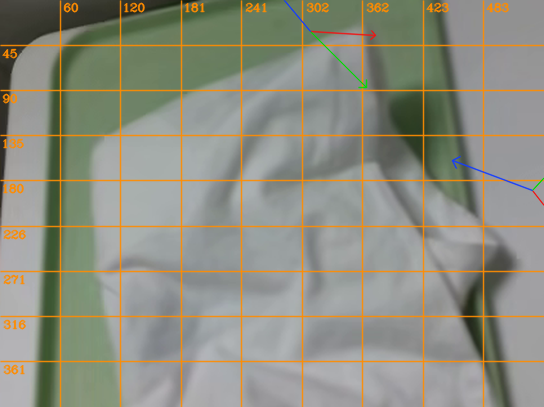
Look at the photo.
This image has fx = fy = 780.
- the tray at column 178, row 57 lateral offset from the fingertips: left 6.7 cm
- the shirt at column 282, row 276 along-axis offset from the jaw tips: 25.5 cm
